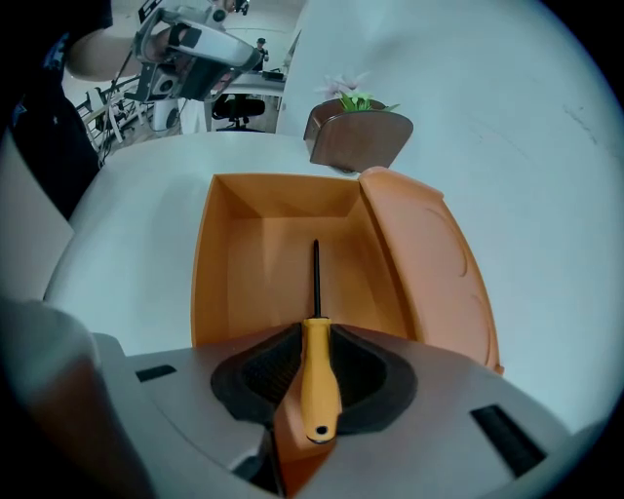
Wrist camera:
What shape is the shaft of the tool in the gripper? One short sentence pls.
The shaft is long, thin and straight.
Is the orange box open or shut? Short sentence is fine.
The orange box is open.
The point at (258,136) is how far from the camera?
9.9 inches.
If I'm looking through this camera, how far away is the point at (322,302)?
5.2 inches.
How far is the screwdriver at (317,375) from where the picture was taken?
3.8 inches.
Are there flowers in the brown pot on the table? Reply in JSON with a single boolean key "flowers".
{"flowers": true}
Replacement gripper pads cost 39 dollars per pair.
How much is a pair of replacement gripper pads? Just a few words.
39 dollars per pair
Give the depth of the open orange container at (293,268) relative to the camera.
5.5 inches.
